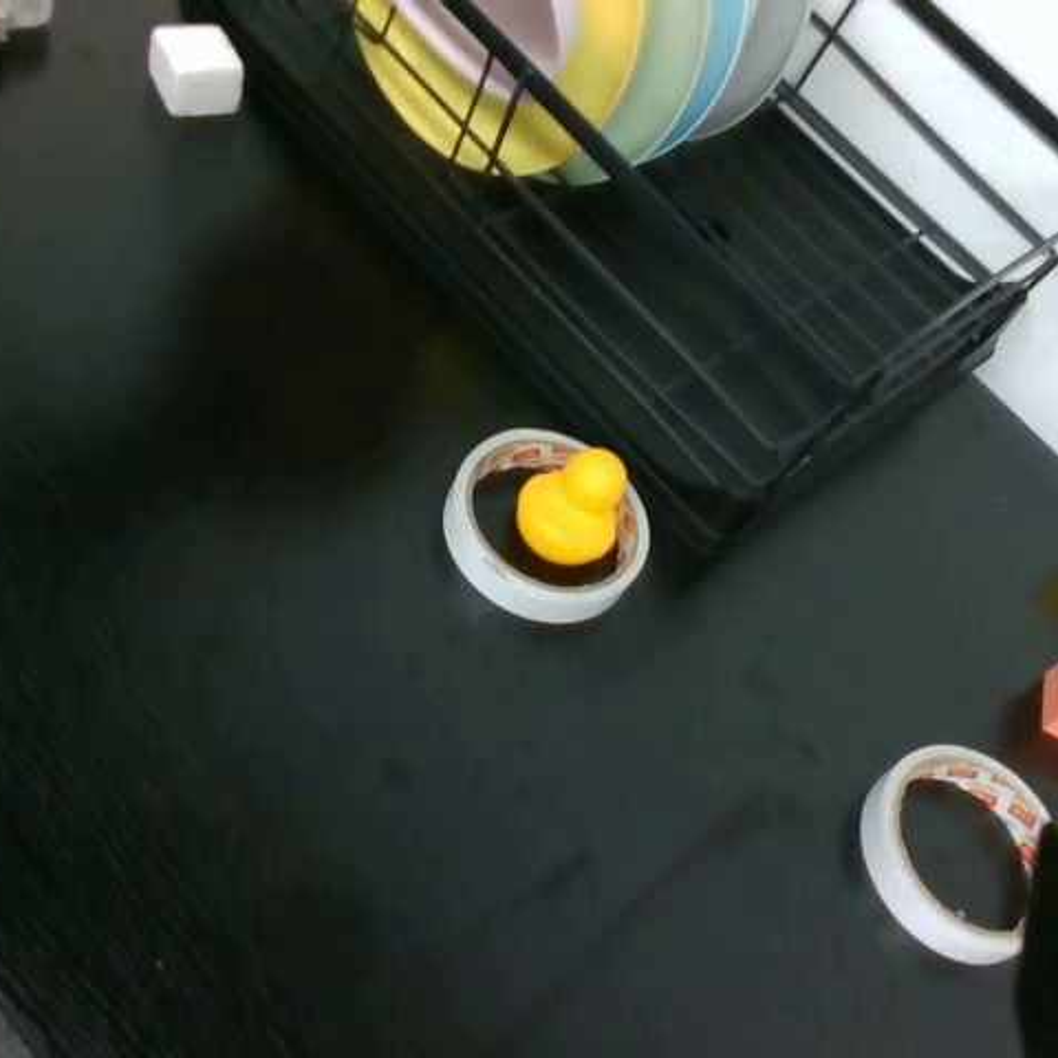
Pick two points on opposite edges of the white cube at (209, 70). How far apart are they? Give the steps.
True size ≈ 4.4 cm
Endpoints: (150, 70), (243, 70)
Size in the image = 243 − 150 = 93 px
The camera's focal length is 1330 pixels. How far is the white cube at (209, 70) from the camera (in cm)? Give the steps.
Depth = focal length × true size / size in the image = 1330 × 4.4 / 93 = 62.9 cm
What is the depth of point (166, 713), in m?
0.493
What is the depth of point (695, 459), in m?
0.632
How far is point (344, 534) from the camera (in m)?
0.565
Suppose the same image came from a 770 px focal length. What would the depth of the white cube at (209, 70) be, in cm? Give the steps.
Depth = focal length × true size / size in the image = 770 × 4.4 / 93 = 36.4 cm
